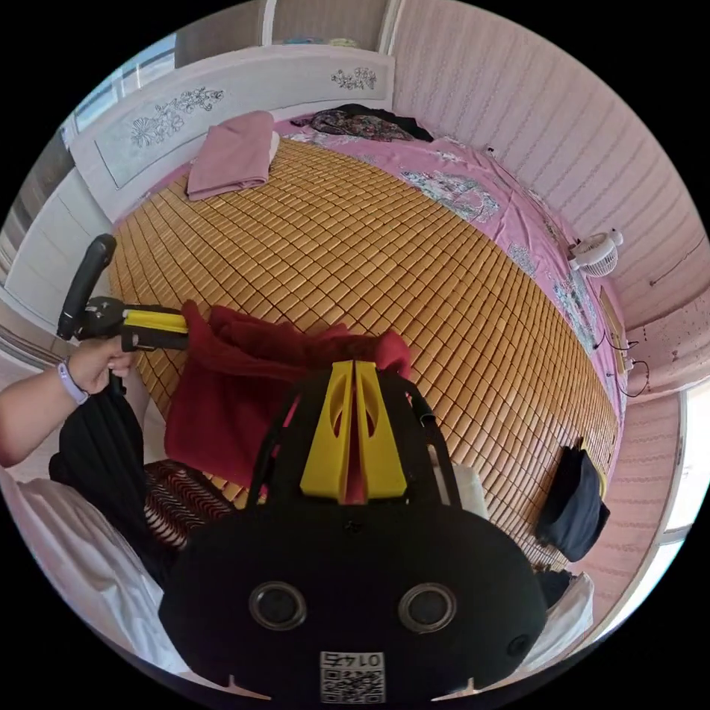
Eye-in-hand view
Question: If I'm looking through this camera, how far away is the spot at pixel (x=234, y=306)? No need to be exact.
Answer: roughly 32 centimetres

Question: In this image, which is closer: the spot at pixel (x=212, y=244) or the spot at pixel (x=399, y=464)?
Answer: the spot at pixel (x=399, y=464)

Question: How far back from the lens is the spot at pixel (x=515, y=426)? No need to be exact.
Answer: roughly 32 centimetres

Question: What is the depth value of the spot at pixel (x=427, y=188)? No need to be exact.
Answer: roughly 51 centimetres

Question: What distance separates the spot at pixel (x=212, y=268) from the camera? No need to be exact.
Answer: roughly 34 centimetres

